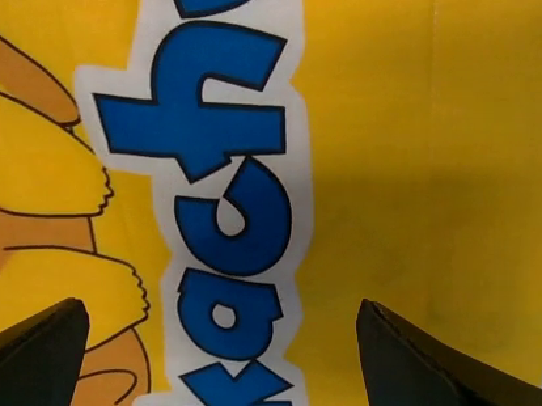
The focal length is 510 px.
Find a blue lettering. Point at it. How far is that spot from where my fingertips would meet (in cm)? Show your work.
Where the fingertips would meet: pixel (220, 313), depth: about 14.9 cm
Blue lettering: pixel (187, 130), depth: about 18.8 cm
Forward = object depth - fingertip depth = 18.8 - 14.9 = 3.9 cm
Right of the fingertips: about -1.4 cm
Down from the fingertips: about -6.3 cm
Distance = sqrt(forward^2 + right^2 + down^2) = sqrt(3.9^2 + (-1.4)^2 + (-6.3)^2) = 7.5 cm
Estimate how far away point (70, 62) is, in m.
0.185
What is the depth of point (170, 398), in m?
0.253
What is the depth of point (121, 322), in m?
0.237
